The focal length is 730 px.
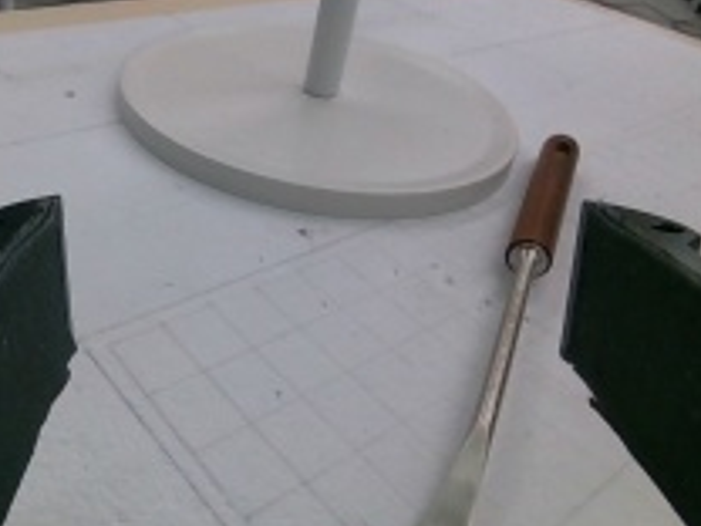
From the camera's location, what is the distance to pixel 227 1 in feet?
1.726

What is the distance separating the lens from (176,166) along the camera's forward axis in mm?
317

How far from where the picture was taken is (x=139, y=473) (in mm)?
191

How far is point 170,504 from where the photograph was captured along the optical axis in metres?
0.186

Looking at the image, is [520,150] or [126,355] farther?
[520,150]

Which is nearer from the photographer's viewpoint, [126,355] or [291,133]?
[126,355]

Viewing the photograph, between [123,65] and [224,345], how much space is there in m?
0.228

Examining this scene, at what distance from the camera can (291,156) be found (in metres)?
0.324

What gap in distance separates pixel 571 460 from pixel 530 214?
0.113 metres

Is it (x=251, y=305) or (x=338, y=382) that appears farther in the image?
(x=251, y=305)

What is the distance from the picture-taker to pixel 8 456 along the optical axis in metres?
0.078

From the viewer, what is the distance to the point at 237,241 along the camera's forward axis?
28.3cm

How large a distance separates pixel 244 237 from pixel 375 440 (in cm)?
10.2

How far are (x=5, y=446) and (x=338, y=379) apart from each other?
0.162 meters

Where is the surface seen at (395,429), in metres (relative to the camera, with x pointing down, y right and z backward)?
(0.049, 0.012, -0.223)

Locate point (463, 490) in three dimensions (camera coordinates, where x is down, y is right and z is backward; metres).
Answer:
(0.061, 0.030, -0.210)

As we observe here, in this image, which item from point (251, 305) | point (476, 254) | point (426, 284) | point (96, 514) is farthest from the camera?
point (476, 254)

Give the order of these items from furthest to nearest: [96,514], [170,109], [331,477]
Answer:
[170,109], [331,477], [96,514]

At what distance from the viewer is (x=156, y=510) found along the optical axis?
18.4cm

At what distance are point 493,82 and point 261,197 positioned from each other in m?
0.235

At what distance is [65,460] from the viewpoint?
0.619 feet

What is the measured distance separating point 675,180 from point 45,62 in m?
0.346

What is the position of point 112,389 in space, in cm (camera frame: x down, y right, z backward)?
(3.7, -7.0, -21.0)
